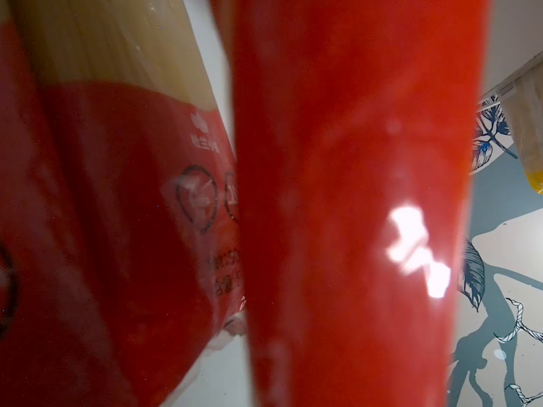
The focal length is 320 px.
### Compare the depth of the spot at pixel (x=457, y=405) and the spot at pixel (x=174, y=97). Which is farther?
The spot at pixel (x=457, y=405).

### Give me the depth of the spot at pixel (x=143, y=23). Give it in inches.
4.3 inches.

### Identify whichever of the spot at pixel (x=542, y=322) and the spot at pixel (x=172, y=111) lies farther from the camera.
The spot at pixel (x=542, y=322).

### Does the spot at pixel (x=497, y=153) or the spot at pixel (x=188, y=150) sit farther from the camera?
The spot at pixel (x=497, y=153).

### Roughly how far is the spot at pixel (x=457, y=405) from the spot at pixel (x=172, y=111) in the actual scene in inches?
24.8 inches.

